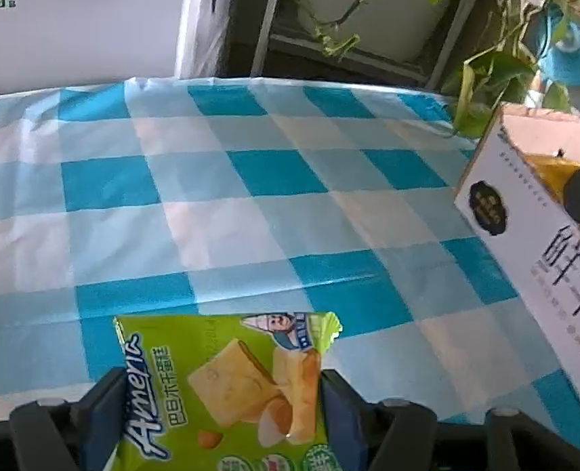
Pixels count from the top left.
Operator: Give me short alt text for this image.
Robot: Green snack packet on a blue checked tablecloth
Operator: The green cracker packet @ [223, 406] — depth in mm?
Robot: 132 millimeters
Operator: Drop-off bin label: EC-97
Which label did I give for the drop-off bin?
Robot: The drop-off bin label is EC-97.
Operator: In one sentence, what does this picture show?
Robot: It shows a gripper at a green snack packet on a blue and white checked surface, with a white box off to the right and leaves behind.
Operator: How far do you reckon the green cracker packet @ [223, 406] is from the checked counter @ [162, 183] in mm?
Robot: 192 millimeters
Operator: What's the distance from my viewpoint to point [358, 165] in mm?
Robot: 371 millimeters
Operator: Please tell me the depth of the checked counter @ [162, 183] as seen from the camera. (in mm)
Robot: 297 millimeters
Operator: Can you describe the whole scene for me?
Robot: A green snack packet sits at the bottom of the view between dark gripper fingers, on a surface covered with a blue and white checked pattern. A white cardboard box with dark printing is partly visible on the right, and some green plant leaves hang near the top right.
